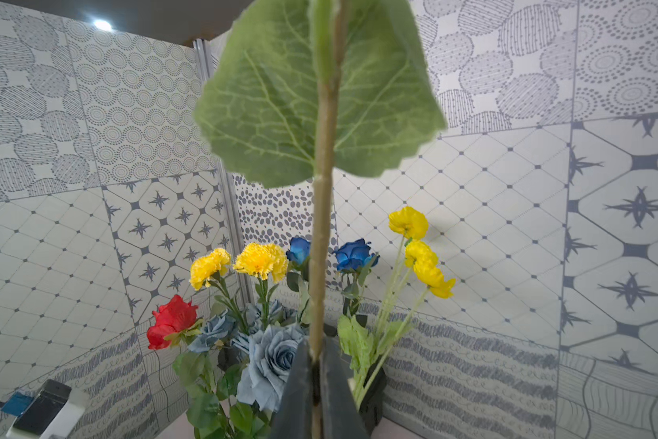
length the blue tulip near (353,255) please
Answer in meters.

0.061

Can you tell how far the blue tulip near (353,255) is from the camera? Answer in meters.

0.419

